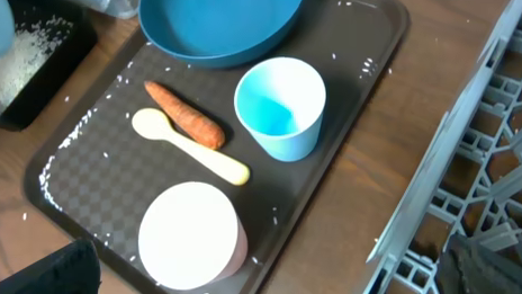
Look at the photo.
Tell the distance of the fingers tips to the brown tray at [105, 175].
The gap is 34.8 centimetres.
Robot self-check: advance 46 centimetres in gripper direction; still short of the carrot stick?
No.
how far is the carrot stick off the gripper centerline, left or right?
For the carrot stick: 6.8 centimetres left.
